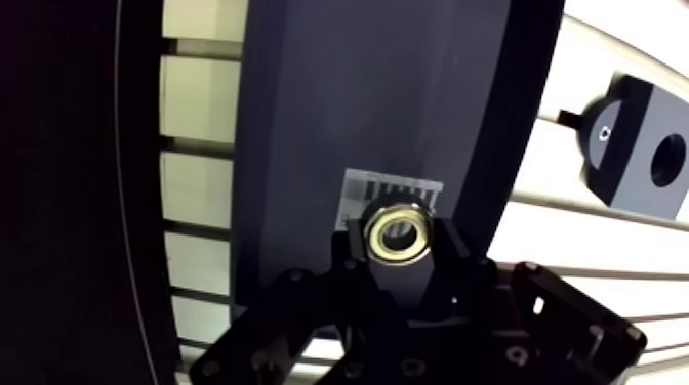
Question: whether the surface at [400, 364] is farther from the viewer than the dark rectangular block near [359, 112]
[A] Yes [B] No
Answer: [B] No

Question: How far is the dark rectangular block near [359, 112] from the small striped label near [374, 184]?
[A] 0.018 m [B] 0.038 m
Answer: [B] 0.038 m

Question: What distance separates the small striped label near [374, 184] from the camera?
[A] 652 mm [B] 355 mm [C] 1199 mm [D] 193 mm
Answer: [D] 193 mm

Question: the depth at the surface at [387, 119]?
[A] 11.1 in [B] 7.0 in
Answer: [B] 7.0 in

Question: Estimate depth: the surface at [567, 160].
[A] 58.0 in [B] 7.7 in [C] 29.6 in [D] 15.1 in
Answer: [B] 7.7 in

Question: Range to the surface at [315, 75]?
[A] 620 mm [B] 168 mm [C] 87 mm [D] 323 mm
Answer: [B] 168 mm

